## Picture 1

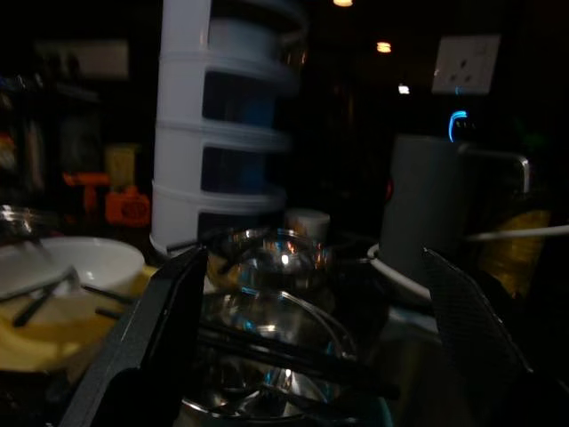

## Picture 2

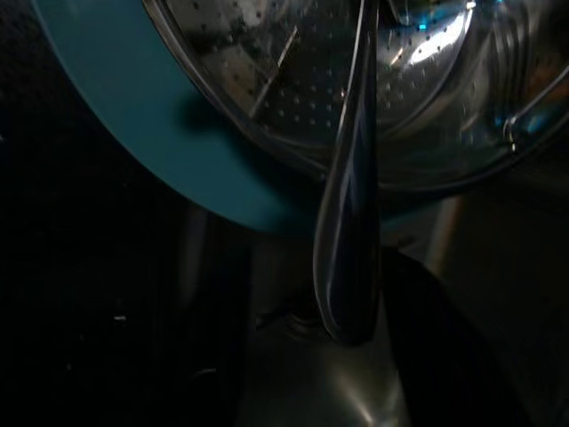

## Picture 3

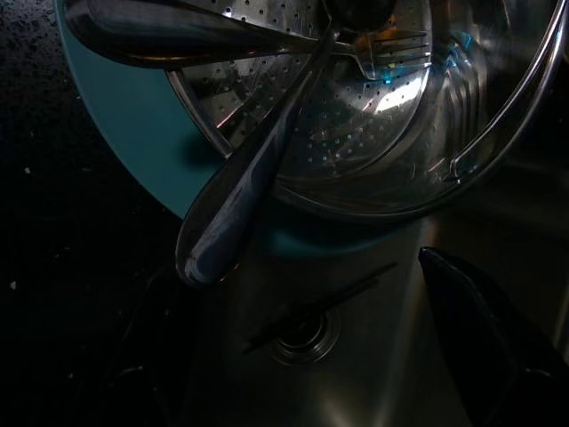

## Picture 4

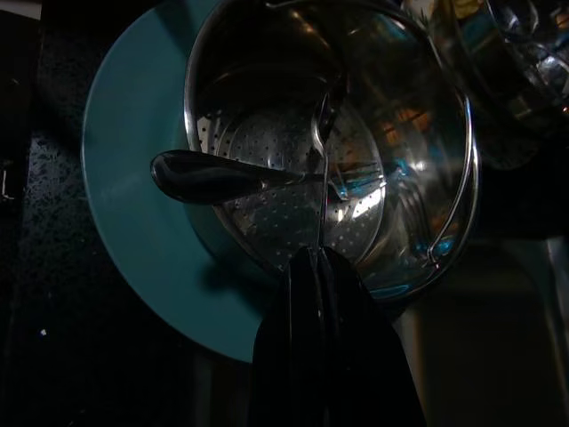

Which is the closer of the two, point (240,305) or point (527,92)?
point (240,305)
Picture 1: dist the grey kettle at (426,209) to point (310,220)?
200 mm
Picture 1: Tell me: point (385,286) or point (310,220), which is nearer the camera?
point (385,286)
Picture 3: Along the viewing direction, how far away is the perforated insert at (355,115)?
189 mm
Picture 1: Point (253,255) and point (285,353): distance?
267 mm
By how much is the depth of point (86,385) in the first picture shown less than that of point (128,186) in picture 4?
97 mm
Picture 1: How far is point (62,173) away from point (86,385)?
827 mm
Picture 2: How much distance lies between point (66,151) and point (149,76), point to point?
46 mm
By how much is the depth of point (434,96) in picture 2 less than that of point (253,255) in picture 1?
283 mm
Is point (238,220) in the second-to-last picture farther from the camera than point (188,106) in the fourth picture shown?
no
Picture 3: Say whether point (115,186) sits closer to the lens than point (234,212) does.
no
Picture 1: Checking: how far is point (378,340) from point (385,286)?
94 mm
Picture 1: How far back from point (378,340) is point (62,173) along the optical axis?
285 mm
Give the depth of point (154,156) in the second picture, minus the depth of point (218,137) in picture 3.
26 mm
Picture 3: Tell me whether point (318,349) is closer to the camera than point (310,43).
no
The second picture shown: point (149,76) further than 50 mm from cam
yes
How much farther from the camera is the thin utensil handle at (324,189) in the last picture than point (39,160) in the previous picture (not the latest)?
39 mm
